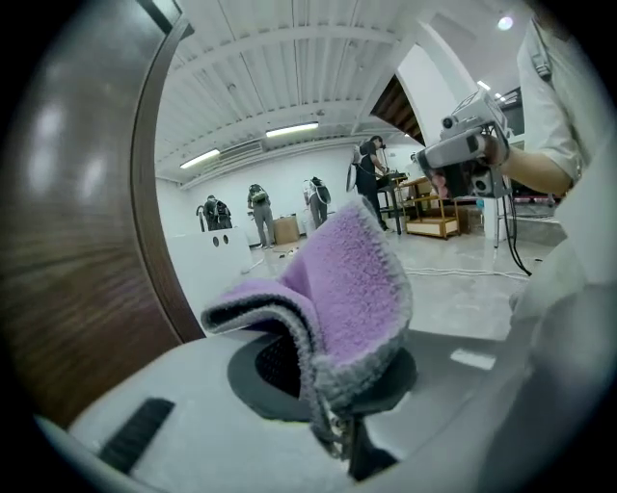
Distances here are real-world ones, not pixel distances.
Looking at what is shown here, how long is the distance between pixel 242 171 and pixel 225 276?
13.213ft

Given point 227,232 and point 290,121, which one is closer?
point 227,232

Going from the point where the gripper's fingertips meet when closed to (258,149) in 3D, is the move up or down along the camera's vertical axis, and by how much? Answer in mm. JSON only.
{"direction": "up", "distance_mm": 2676}

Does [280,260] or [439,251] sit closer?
[439,251]

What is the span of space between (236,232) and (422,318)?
81.17 inches

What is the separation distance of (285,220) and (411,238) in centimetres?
292.1

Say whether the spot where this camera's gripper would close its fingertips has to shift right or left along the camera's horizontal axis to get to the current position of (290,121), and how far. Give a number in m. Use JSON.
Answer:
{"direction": "left", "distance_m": 0.568}

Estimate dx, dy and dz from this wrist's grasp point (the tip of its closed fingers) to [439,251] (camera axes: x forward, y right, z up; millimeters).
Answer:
(896, 1047, -21)

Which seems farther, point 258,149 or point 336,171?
point 336,171

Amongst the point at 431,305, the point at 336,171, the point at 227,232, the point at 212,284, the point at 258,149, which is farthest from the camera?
the point at 336,171

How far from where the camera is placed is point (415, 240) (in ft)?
4.82

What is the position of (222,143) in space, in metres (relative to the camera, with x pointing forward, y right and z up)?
(3.005, -2.390, 2.595)

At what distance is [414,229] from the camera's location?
1683 mm

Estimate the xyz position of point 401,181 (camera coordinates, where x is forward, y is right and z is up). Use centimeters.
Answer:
(177.8, 122.8, 86.4)

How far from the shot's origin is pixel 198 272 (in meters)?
0.97

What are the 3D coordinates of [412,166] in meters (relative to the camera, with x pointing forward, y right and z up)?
(1.522, 1.249, 0.981)

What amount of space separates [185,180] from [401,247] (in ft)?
20.10

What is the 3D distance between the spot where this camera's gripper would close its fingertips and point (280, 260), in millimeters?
1996

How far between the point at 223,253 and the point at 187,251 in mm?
503

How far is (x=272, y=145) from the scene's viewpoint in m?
3.91

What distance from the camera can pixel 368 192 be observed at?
2.23 m

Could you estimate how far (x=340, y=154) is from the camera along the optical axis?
4.18 meters

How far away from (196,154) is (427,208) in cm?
522.4

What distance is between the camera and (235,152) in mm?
3411

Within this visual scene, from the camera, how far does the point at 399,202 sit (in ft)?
6.35

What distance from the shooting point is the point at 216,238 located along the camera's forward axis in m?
1.34

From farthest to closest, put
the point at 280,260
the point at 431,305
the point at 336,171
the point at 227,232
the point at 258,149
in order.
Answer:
the point at 336,171 → the point at 258,149 → the point at 280,260 → the point at 227,232 → the point at 431,305
